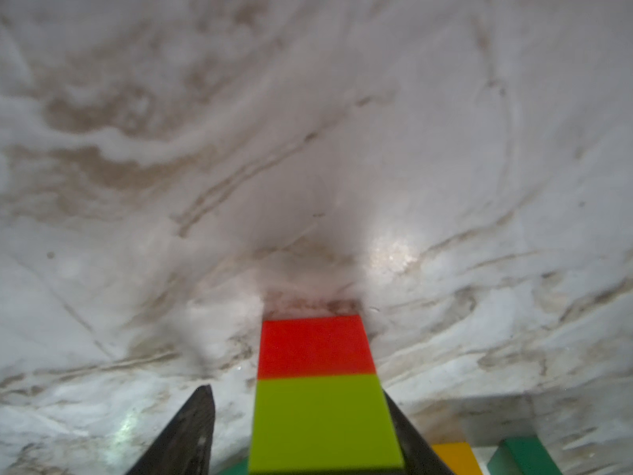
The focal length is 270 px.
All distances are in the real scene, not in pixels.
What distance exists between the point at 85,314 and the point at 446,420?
0.148m

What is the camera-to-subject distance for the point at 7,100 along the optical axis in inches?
1.95

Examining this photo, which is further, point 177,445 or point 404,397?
point 404,397

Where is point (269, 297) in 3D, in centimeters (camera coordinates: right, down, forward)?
(-1.5, 1.7, 8.0)

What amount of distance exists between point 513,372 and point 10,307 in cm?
17.6

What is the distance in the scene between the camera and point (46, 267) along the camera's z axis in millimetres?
68

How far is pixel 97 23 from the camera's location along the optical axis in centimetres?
4.6

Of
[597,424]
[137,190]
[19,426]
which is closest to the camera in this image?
[137,190]

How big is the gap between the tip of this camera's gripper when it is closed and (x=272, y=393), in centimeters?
2.4

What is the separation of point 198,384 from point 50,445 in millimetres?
96

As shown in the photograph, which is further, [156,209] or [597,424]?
[597,424]

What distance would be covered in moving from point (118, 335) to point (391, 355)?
9.5 centimetres

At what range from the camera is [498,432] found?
130 millimetres

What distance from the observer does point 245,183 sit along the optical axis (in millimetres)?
63

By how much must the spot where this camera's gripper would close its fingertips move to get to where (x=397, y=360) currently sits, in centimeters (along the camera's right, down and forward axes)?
(3.9, -1.2, 0.6)

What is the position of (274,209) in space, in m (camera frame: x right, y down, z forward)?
(-0.011, -0.007, 0.067)

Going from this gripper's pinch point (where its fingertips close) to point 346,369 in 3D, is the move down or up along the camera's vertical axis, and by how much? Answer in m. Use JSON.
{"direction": "up", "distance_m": 0.018}

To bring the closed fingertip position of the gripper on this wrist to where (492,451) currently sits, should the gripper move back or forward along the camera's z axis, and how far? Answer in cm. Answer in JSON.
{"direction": "forward", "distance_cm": 4.7}

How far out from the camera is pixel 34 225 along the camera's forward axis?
0.062 m

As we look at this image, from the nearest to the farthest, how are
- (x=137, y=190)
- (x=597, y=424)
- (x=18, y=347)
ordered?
(x=137, y=190) → (x=18, y=347) → (x=597, y=424)

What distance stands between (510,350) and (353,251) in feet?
0.236

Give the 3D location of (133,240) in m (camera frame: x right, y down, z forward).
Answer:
(-0.049, 0.001, 0.067)

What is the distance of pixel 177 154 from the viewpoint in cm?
5.8

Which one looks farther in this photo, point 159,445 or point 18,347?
point 18,347

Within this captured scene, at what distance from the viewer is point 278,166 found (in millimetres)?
62

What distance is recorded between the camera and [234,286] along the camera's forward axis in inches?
3.04
